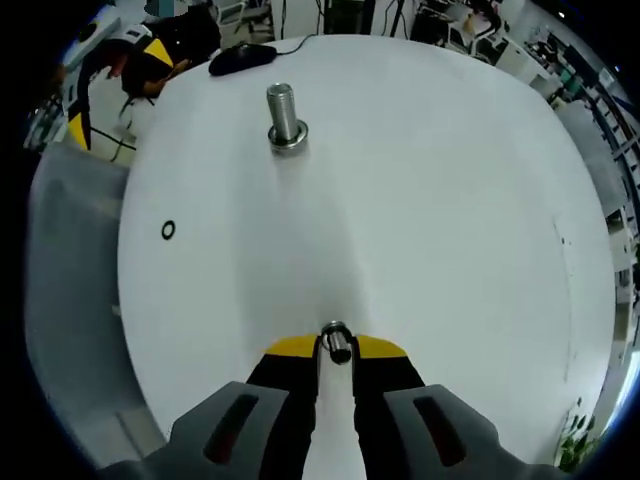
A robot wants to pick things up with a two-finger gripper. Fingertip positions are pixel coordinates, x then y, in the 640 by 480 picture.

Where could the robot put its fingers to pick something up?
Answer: [[256, 128], [312, 112]]

